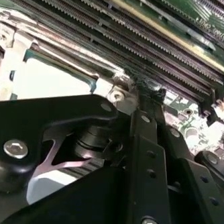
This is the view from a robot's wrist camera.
Input: I need to know which is nearer the camera, the spot at x=204, y=116 or the spot at x=129, y=159.
Output: The spot at x=129, y=159.
Input: Does the camera see the bright cpu at pixel x=46, y=78 from a shorter distance than the spot at x=23, y=178?
Output: Nope.
Input: How far into the scene is the spot at x=195, y=111, counting from the camera?
Output: About 0.163 m.
Input: Range to the spot at x=168, y=47?
Output: About 0.133 m.
Input: The spot at x=50, y=196 — depth?
Output: About 0.069 m.
Input: How far does the spot at x=166, y=99 sit from the bright cpu at pixel x=46, y=78?
Output: About 0.072 m.
